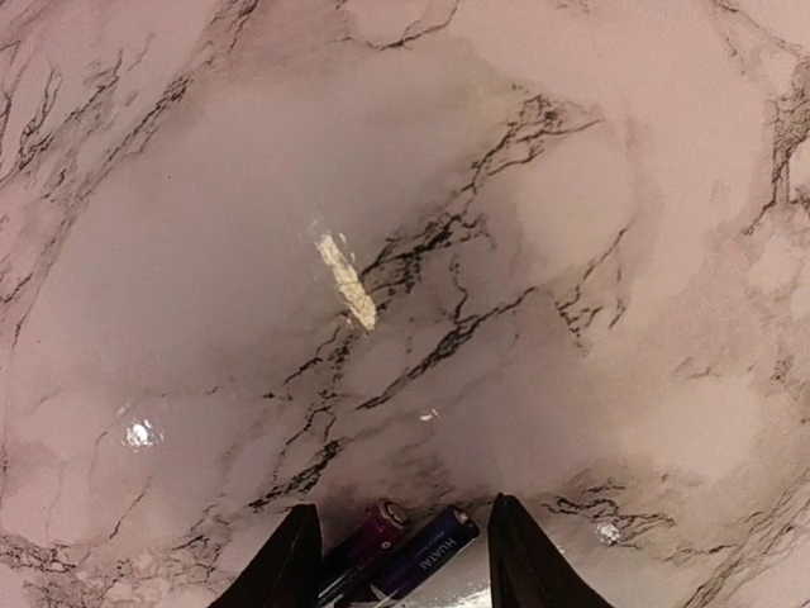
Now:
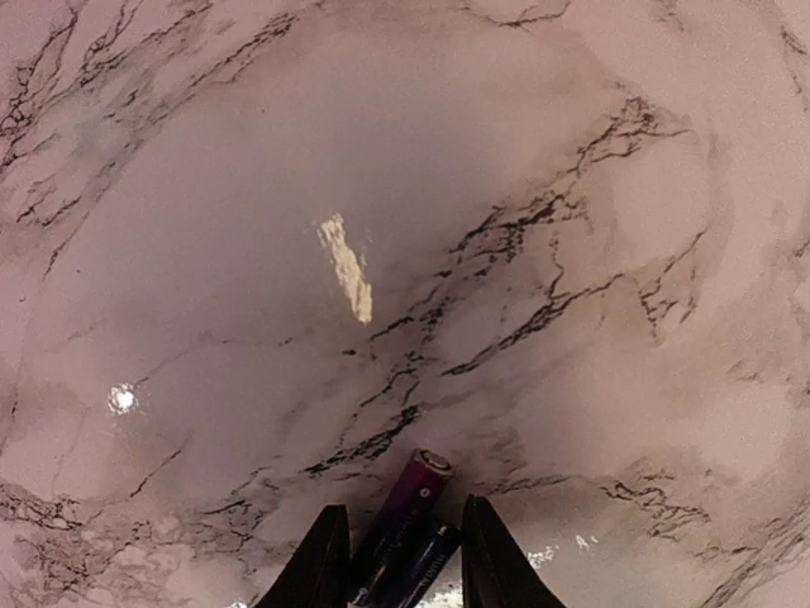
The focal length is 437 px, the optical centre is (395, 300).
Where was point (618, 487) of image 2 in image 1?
[560, 502]
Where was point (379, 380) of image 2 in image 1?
[298, 419]
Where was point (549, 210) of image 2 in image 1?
[446, 234]
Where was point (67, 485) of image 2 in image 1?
[58, 532]
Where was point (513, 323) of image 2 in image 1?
[420, 353]
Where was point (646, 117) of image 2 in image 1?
[548, 115]
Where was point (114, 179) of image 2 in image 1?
[56, 255]
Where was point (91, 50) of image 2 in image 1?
[25, 133]
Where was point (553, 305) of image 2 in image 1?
[460, 330]
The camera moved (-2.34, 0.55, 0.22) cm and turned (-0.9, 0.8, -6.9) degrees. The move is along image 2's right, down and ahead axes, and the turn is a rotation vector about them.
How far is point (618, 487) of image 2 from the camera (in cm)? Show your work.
Same point in image 1: (560, 502)
Lens distortion: too large to triangulate
Depth by eye ~ 9.4 cm
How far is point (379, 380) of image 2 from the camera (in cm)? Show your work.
Same point in image 1: (298, 419)
Lens distortion: small
Corrected for the turn = (298, 419) rotated by (0.9, -0.8, 6.9) degrees = (279, 399)
Disparity in x = 279 - 379 = -100 px
Pixels from centre = 279 - 395 = -116 px
Depth = (focal length * move right - pixels from centre * move ahead) / disparity = (437 * (-2.34) - (-116) * 0.22) / (-100) = (-1022.58 - (-25.52)) / (-100) = -997.06 / (-100) = 10.0 cm
